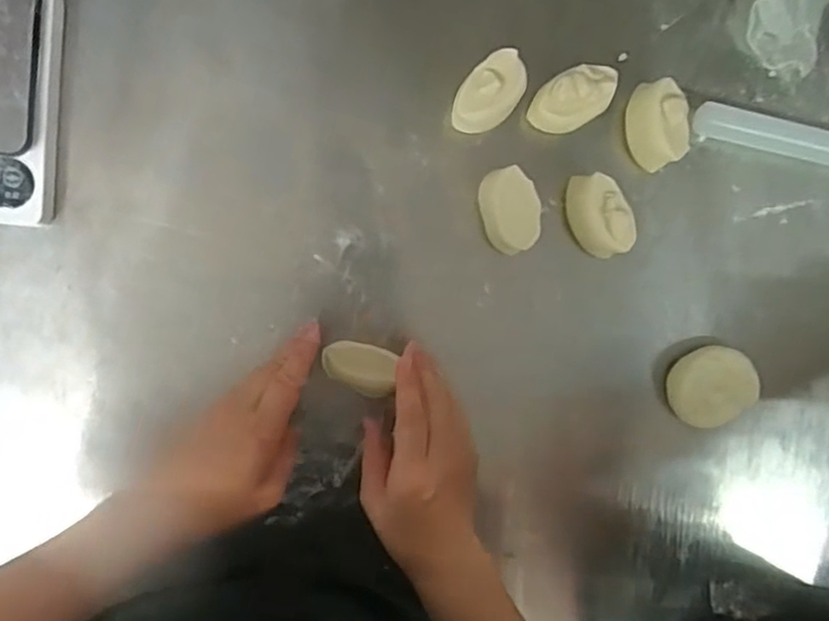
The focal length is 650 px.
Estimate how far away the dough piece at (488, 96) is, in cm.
49.6
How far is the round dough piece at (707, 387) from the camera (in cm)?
54.6
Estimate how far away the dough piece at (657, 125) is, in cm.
51.2
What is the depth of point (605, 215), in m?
0.493
